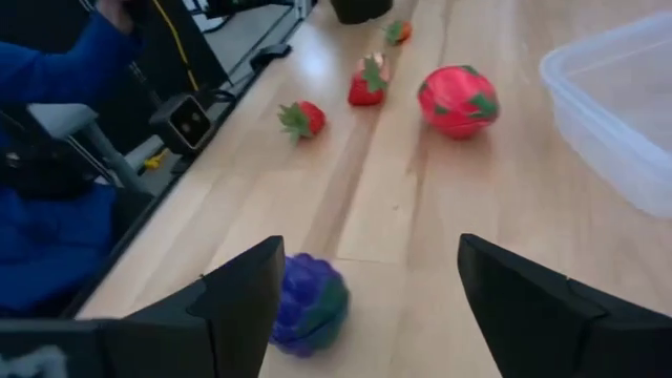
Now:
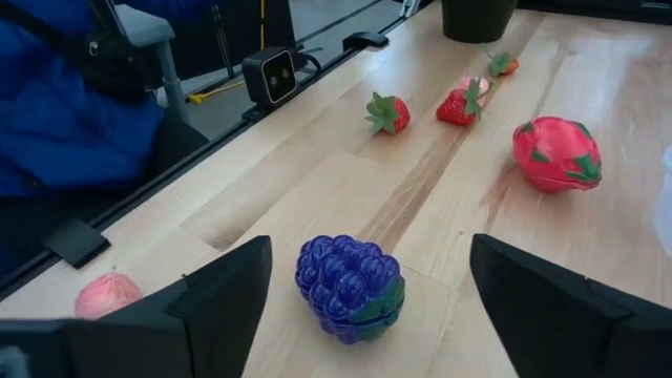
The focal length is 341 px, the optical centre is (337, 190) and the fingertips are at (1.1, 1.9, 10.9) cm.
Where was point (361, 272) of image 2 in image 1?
[292, 288]
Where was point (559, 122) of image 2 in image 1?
[449, 71]
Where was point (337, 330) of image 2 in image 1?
[290, 349]
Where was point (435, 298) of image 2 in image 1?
[385, 280]
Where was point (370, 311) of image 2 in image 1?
[310, 320]
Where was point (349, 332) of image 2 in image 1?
[300, 347]
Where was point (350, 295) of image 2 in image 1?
[287, 313]
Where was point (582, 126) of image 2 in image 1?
[469, 67]
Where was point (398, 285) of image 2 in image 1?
[334, 283]
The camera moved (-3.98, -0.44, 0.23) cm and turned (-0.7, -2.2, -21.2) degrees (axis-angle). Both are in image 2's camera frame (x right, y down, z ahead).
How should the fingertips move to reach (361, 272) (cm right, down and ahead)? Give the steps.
Same point in image 1: (292, 288)
Lens distortion: small
Corrected for the turn = (292, 288) rotated by (0.7, 2.2, 21.2) degrees = (274, 263)
Disparity in x = 274 - 361 = -87 px
Pixels from centre = 274 - 337 = -63 px
Depth = (focal length * move right - pixels from centre * move ahead) / disparity = (341 * (-3.98) - (-63) * 0.23) / (-87) = (-1357.18 - (-14.49)) / (-87) = -1342.69 / (-87) = 15.4 cm
Right of the camera = (x - centre x) * depth / focal length = (361 - 337) * 15.4 / 341 = 1.1 cm
Down from the camera = (y - centre y) * depth / focal length = (272 - 190) * 15.4 / 341 = 3.7 cm
Offset = (right, down, depth) - fingertips = (1.1, 3.7, 15.4) - (1.1, 1.9, 10.9) = (0.0, 1.8, 4.5) cm
Between the fingers? no
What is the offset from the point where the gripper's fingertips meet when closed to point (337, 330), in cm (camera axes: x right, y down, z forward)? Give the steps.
Same point in image 1: (290, 349)
Lens distortion: small
Corrected for the turn = (290, 349) rotated by (0.7, 2.2, 21.2) degrees = (250, 318)
Disparity in x = 250 - 337 = -87 px
Pixels from centre = 250 - 337 = -87 px
Depth = (focal length * move right - pixels from centre * move ahead) / disparity = (341 * (-3.98) - (-87) * 0.23) / (-87) = (-1357.18 - (-20.01)) / (-87) = -1337.17 / (-87) = 15.4 cm
Right of the camera = (x - centre x) * depth / focal length = (337 - 337) * 15.4 / 341 = 0.0 cm
Down from the camera = (y - centre y) * depth / focal length = (330 - 190) * 15.4 / 341 = 6.3 cm
Offset = (right, down, depth) - fingertips = (0.0, 6.3, 15.4) - (1.1, 1.9, 10.9) = (-1.1, 4.4, 4.5) cm
Between the fingers? no
